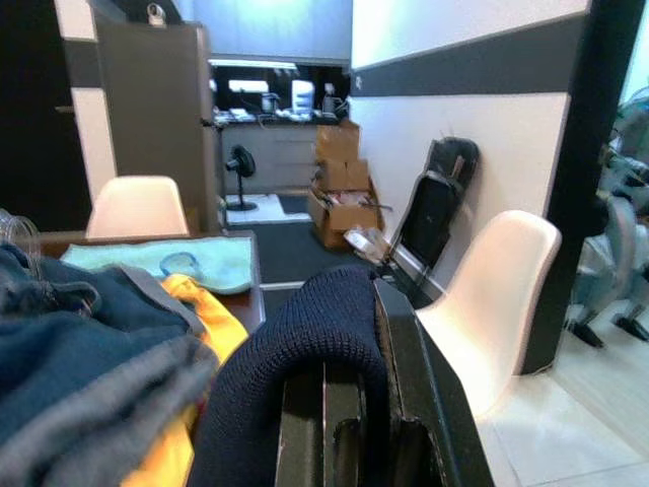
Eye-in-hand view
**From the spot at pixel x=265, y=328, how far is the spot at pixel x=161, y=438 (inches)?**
11 inches

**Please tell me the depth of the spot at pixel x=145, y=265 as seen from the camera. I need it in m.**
0.70 meters

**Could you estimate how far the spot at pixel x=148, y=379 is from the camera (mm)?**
333 millimeters

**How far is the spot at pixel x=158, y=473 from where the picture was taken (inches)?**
11 inches

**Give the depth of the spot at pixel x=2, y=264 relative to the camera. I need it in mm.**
459 millimeters

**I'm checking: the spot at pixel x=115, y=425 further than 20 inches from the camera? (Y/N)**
N

